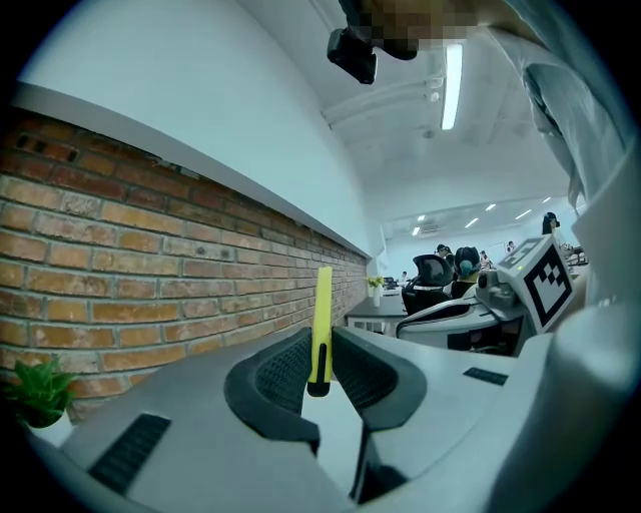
**Question:** Which has the larger distance to the camera, the point at (x=406, y=265) or the point at (x=346, y=223)?
**Answer:** The point at (x=406, y=265) is the more distant one.

**Question:** The point at (x=261, y=262) and the point at (x=344, y=382): which of them is farther from the lens?
**Answer:** The point at (x=261, y=262) sits farther back.

**Question:** Check whether the distance from the camera to the point at (x=319, y=112) exceeds 7.6 feet. Return a boolean.
**Answer:** False

**Question:** Distance of the point at (x=286, y=132) from camera < 4 feet? Return a boolean.
**Answer:** True

**Question:** For the log: distance between the point at (x=365, y=313) and the point at (x=261, y=262) in feet?
**Answer:** They're about 3.8 feet apart.

**Question:** Estimate the camera's range to the point at (x=365, y=313). (Unit: feet)
**Answer:** 4.6 feet, roughly.

**Question:** How much is the distance from the point at (x=286, y=132) to the point at (x=344, y=382) in feet?
**Answer:** ~3.1 feet

